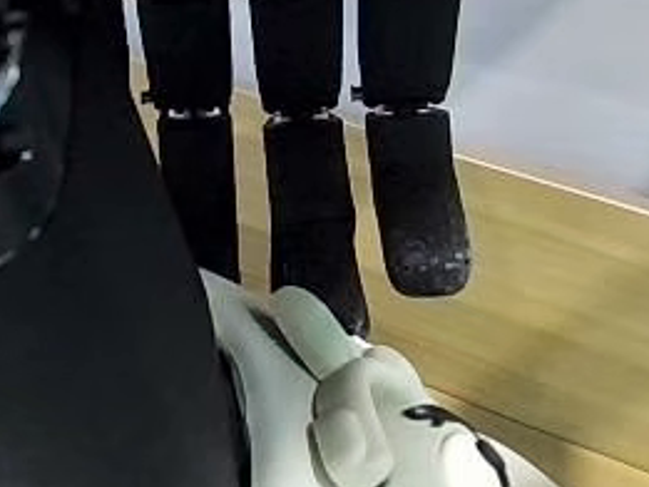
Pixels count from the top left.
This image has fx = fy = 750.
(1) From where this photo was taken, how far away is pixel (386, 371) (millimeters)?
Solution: roughly 97 millimeters
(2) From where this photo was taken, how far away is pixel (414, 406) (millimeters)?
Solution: roughly 95 millimeters
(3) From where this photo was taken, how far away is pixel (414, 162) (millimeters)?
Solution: roughly 151 millimeters
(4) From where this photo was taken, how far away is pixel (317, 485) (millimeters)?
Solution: roughly 89 millimeters
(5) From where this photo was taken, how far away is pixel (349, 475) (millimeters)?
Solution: roughly 89 millimeters
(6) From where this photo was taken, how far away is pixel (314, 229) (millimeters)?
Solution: roughly 154 millimeters
